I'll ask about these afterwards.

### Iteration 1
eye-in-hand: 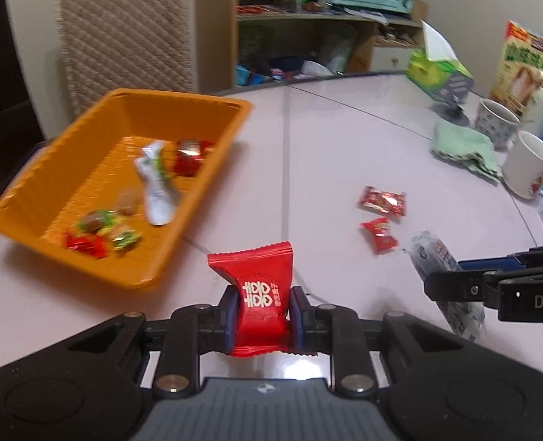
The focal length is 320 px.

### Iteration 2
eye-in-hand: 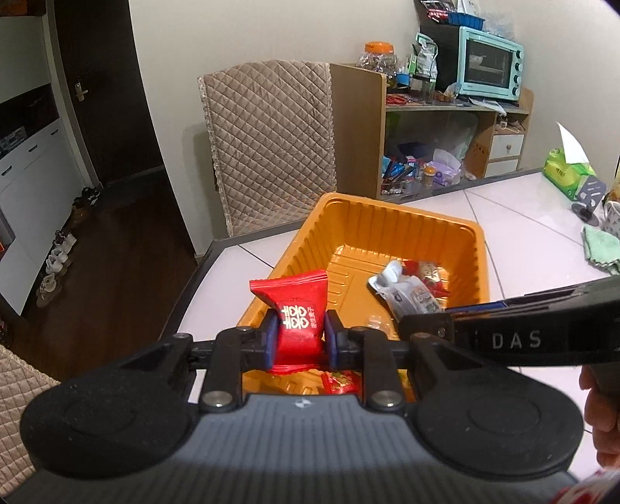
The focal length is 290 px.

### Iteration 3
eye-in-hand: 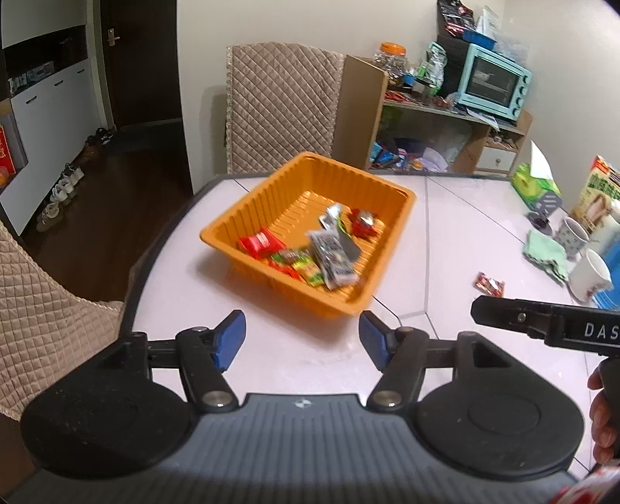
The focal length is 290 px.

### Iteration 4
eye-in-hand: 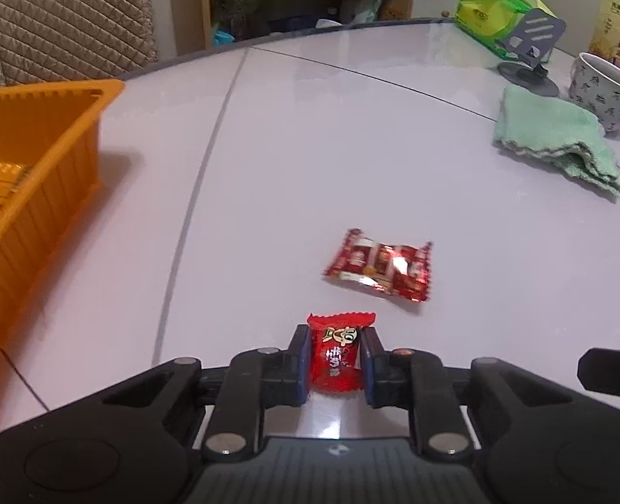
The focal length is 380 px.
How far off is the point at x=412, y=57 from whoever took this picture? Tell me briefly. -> The point at x=412, y=57 sits about 15.3 inches away.
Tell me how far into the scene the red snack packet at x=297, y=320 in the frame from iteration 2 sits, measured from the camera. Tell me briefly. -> Somewhere near 5.4 inches.
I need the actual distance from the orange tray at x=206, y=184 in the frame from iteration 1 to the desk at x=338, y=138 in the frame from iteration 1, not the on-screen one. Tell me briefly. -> Approximately 9.9 inches.
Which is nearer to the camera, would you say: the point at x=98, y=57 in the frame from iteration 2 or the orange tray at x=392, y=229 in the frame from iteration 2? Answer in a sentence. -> The closer one is the orange tray at x=392, y=229 in the frame from iteration 2.
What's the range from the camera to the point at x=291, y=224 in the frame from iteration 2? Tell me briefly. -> Looks like 17.4 inches.
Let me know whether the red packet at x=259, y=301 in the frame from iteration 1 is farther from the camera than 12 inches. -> no
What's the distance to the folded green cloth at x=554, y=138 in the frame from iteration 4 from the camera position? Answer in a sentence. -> The camera is 10.2 inches from the folded green cloth at x=554, y=138 in the frame from iteration 4.
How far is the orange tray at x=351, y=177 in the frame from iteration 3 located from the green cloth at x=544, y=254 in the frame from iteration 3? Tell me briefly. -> I'd say 17.4 inches.
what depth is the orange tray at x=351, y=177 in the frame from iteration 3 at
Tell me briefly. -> The depth is 18.9 inches.
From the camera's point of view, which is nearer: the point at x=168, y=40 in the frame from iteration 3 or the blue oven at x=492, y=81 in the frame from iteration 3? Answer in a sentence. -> The blue oven at x=492, y=81 in the frame from iteration 3 is closer.
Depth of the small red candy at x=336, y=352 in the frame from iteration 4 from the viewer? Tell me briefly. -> It's 5.8 inches away.
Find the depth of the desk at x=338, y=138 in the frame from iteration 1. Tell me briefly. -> 17.6 inches, roughly.
